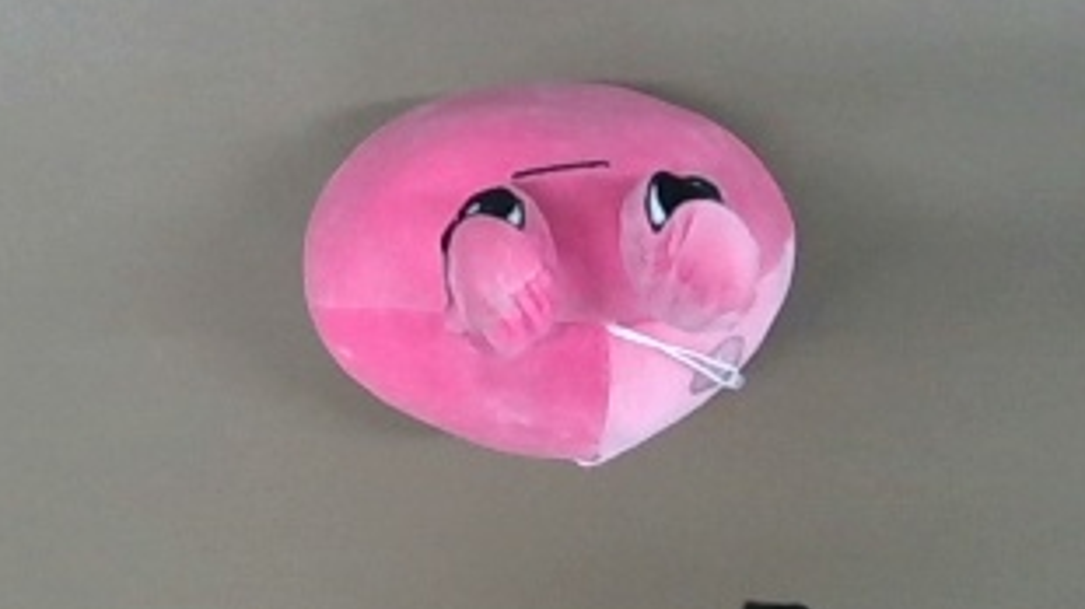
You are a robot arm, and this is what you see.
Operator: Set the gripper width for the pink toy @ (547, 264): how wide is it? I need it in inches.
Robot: 6.7 inches.
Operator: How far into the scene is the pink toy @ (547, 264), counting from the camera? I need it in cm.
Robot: 42.6 centimeters.
